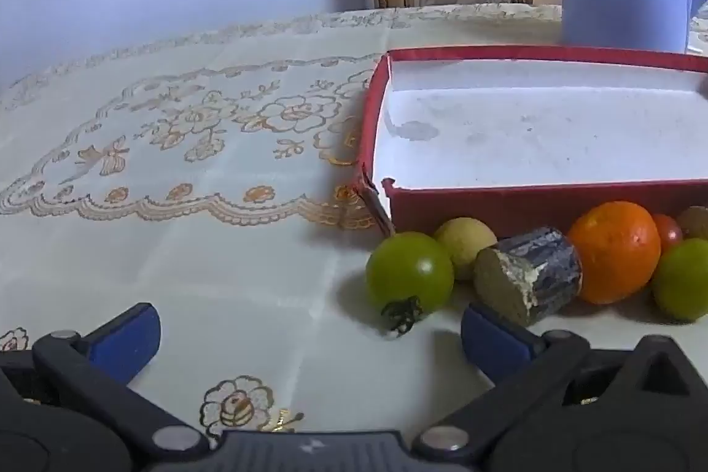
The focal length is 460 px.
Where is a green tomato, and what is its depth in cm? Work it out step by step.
Location: (409, 271)
Opposite edges: (372, 302), (445, 250)
Span in pixels = √((445 - 372)² + (302 - 250)²) = 90 px
Actual span ≈ 3.3 cm
Distance = focal length · actual span / span in pixels = 460 · 3.3 / 90 = 16.9 cm
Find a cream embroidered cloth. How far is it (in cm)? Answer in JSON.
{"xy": [177, 174], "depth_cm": 30.0}
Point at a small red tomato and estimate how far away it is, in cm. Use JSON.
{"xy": [669, 229], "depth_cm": 15.1}
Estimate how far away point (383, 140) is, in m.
0.271
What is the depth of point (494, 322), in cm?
11.7
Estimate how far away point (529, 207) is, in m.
0.177
